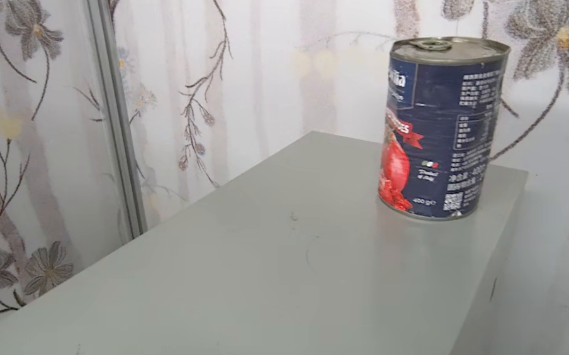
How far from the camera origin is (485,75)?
0.279m

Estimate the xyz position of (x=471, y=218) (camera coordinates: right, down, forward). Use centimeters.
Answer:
(13.1, 2.8, 32.3)

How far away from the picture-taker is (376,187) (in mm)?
367

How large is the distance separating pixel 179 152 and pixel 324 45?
0.354 meters

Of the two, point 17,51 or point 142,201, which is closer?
point 17,51

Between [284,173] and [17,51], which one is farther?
[17,51]

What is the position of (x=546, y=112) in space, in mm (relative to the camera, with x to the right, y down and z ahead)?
(266, -63, 479)

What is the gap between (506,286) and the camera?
0.559m

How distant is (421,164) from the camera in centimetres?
30.8

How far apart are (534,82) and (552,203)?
12.7cm

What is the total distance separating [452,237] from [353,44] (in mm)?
323

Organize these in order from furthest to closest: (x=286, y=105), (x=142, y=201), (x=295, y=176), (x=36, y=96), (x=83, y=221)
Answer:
(x=142, y=201), (x=83, y=221), (x=36, y=96), (x=286, y=105), (x=295, y=176)

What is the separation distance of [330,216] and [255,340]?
0.422ft

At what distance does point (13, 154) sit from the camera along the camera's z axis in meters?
0.689

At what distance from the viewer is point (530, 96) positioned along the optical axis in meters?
0.482

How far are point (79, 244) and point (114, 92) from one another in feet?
0.990

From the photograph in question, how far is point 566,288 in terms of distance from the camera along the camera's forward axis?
524mm

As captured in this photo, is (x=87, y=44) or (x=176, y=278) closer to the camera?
(x=176, y=278)

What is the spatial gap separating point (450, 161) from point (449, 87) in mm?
47

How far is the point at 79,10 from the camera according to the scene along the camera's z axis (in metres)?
0.738

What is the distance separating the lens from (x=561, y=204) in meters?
0.500

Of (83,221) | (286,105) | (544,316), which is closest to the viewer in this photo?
(544,316)

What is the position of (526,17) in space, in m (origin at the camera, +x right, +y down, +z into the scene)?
(0.236, -0.149, 0.460)
